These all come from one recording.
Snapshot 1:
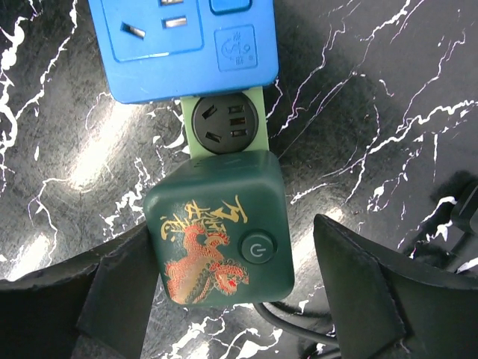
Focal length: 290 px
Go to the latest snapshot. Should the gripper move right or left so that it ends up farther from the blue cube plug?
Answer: Right
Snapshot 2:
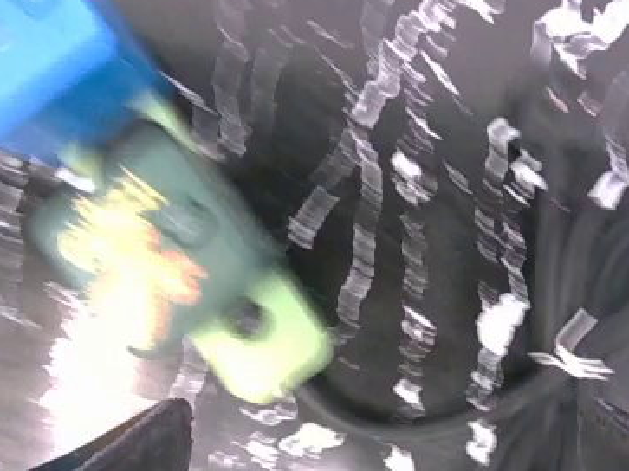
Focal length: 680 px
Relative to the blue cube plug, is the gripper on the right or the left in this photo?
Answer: Right
